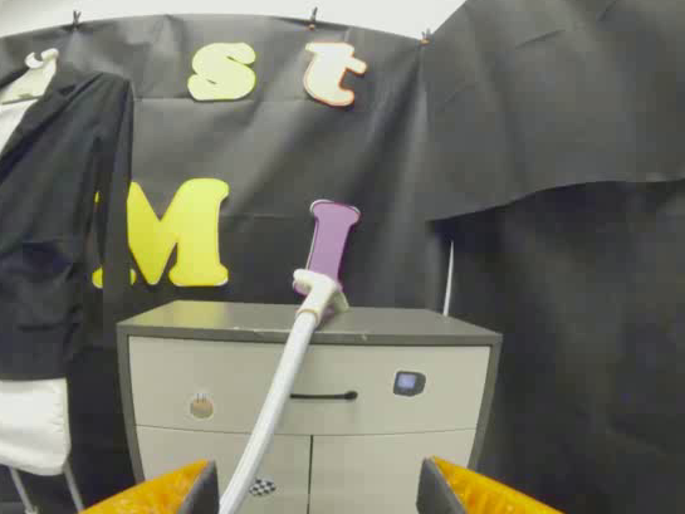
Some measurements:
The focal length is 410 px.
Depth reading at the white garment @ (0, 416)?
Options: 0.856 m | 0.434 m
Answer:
0.434 m
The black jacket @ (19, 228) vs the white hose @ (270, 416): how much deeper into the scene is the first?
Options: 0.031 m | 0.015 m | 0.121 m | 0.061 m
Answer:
0.121 m
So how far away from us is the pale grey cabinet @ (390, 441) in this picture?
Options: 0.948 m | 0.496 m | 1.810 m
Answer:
0.496 m
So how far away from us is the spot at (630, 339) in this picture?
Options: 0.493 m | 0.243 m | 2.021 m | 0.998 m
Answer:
0.493 m
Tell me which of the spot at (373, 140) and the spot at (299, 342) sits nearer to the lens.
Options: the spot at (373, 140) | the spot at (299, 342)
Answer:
the spot at (299, 342)
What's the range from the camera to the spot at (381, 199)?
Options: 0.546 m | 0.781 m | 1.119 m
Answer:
1.119 m
